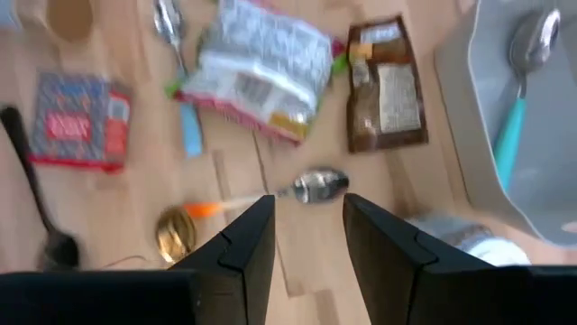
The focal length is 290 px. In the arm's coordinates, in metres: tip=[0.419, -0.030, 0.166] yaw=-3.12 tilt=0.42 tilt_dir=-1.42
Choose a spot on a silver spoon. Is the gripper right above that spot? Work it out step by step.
Silver spoon: pixel (315, 188)
Going straight down, the gripper lands at: (309, 191)
Error right in the picture ≈ 0.006 m
Error up in the picture ≈ 0.003 m
Picture right, in the arm's axes = (cos(yaw), sin(yaw)) = (cos(-3.12), sin(-3.12)) = (-1.000, -0.022)
Picture up, in the arm's axes = (-sin(yaw), cos(yaw)) = (0.022, -1.000)
Move = error right × picture right + error up × picture up = 0.006 × (-1.000, -0.022) + 0.003 × (0.022, -1.000) = (-0.006, -0.003) m
New position = tip + move = (0.419, -0.030) + (-0.006, -0.003) = (0.413, -0.033) m
Length of the move = √((-0.006)² + (-0.003)²) = 0.007 m
Lined up (within 0.02 m)? 0.007 < 0.02, so yes
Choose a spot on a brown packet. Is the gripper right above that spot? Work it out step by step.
Brown packet: pixel (386, 86)
Going straight down, the gripper lands at: (309, 191)
Error right in the picture ≈ 0.072 m
Error up in the picture ≈ 0.097 m
Picture right, in the arm's axes = (cos(yaw), sin(yaw)) = (cos(-3.12), sin(-3.12)) = (-1.000, -0.022)
Picture up, in the arm's axes = (-sin(yaw), cos(yaw)) = (0.022, -1.000)
Move = error right × picture right + error up × picture up = 0.072 × (-1.000, -0.022) + 0.097 × (0.022, -1.000) = (-0.070, -0.099) m
New position = tip + move = (0.419, -0.030) + (-0.070, -0.099) = (0.349, -0.129) m
Length of the move = √((-0.070)² + (-0.099)²) = 0.121 m
Lined up (within 0.02 m)? 0.121 ≥ 0.02, so no
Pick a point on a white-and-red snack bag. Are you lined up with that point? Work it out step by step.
White-and-red snack bag: pixel (257, 67)
Going straight down, the gripper lands at: (309, 191)
Error right in the picture ≈ -0.040 m
Error up in the picture ≈ 0.098 m
Picture right, in the arm's axes = (cos(yaw), sin(yaw)) = (cos(-3.12), sin(-3.12)) = (-1.000, -0.022)
Picture up, in the arm's axes = (-sin(yaw), cos(yaw)) = (0.022, -1.000)
Move = error right × picture right + error up × picture up = -0.040 × (-1.000, -0.022) + 0.098 × (0.022, -1.000) = (0.042, -0.097) m
New position = tip + move = (0.419, -0.030) + (0.042, -0.097) = (0.461, -0.127) m
Length of the move = √(0.042² + (-0.097)²) = 0.106 m
Lined up (within 0.02 m)? 0.106 ≥ 0.02, so no
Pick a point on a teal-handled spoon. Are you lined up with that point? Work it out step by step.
Teal-handled spoon: pixel (517, 90)
Going straight down, the gripper lands at: (309, 191)
Error right in the picture ≈ 0.203 m
Error up in the picture ≈ 0.097 m
Picture right, in the arm's axes = (cos(yaw), sin(yaw)) = (cos(-3.12), sin(-3.12)) = (-1.000, -0.022)
Picture up, in the arm's axes = (-sin(yaw), cos(yaw)) = (0.022, -1.000)
Move = error right × picture right + error up × picture up = 0.203 × (-1.000, -0.022) + 0.097 × (0.022, -1.000) = (-0.201, -0.101) m
New position = tip + move = (0.419, -0.030) + (-0.201, -0.101) = (0.218, -0.131) m
Length of the move = √((-0.201)² + (-0.101)²) = 0.225 m
Lined up (within 0.02 m)? 0.225 ≥ 0.02, so no
